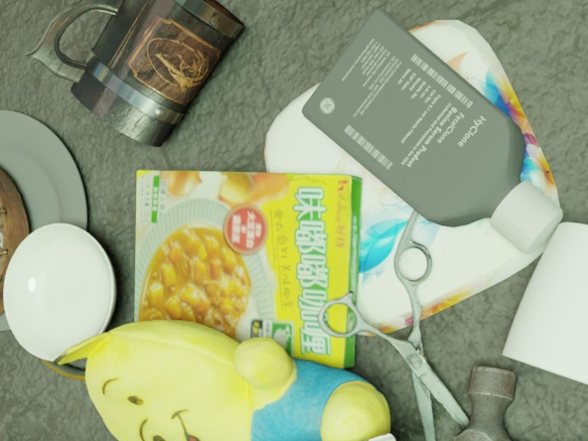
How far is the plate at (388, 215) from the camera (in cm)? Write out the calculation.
Edge pixels: (316, 83), (447, 308)
Real span ≈ 17.9 cm
Span in pixels = sqrt((447 - 316)^2 + (308 - 83)^2) = 260 px
Focal length ≈ 910 px
Distance from the camera = focal length * real span / span in pixels = 910 * 17.9 / 260 = 62.6 cm
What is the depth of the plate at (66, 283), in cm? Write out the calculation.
Edge pixels: (54, 223), (54, 361)
Real span ≈ 10.5 cm
Span in pixels = 361 - 223 = 138 px
Distance from the camera = focal length * real span / span in pixels = 910 * 10.5 / 138 = 69.2 cm
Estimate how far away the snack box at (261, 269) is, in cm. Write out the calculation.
Edge pixels: (135, 266), (358, 266)
Real span ≈ 15.8 cm
Span in pixels = 358 - 135 = 223 px
Distance from the camera = focal length * real span / span in pixels = 910 * 15.8 / 223 = 64.5 cm
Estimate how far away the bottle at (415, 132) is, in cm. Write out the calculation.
Edge pixels: (336, 61), (550, 239)
Real span ≈ 17.7 cm
Span in pixels = sqrt((550 - 336)^2 + (239 - 61)^2) = 278 px
Distance from the camera = focal length * real span / span in pixels = 910 * 17.7 / 278 = 57.9 cm
